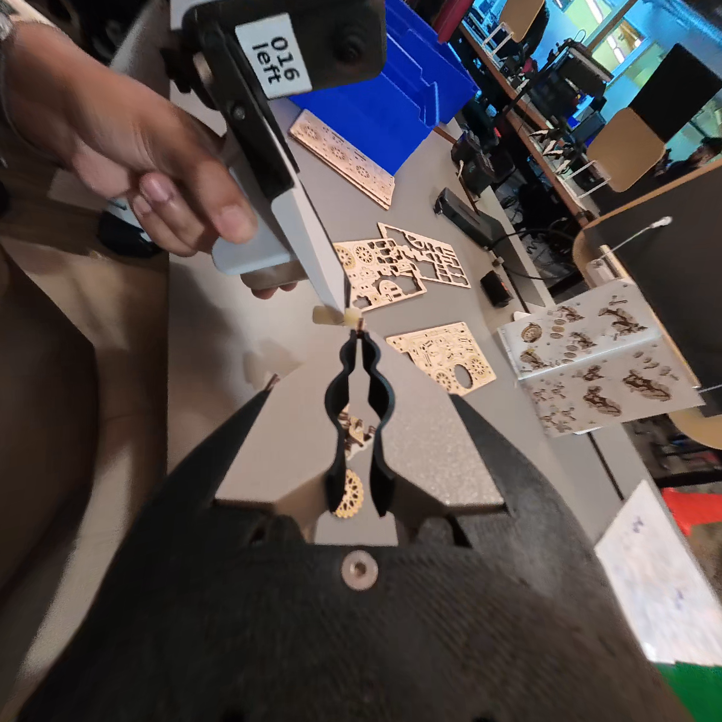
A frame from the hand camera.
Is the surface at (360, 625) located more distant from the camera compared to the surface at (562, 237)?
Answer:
no
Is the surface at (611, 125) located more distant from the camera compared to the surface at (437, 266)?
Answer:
yes
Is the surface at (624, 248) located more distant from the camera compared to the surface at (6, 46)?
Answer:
yes
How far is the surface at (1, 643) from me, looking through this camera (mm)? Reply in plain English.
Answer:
The range from the camera to the surface at (1, 643) is 154 mm.
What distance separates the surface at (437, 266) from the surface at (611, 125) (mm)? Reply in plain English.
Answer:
The 3D distance between the surface at (437, 266) and the surface at (611, 125) comes to 1892 mm.
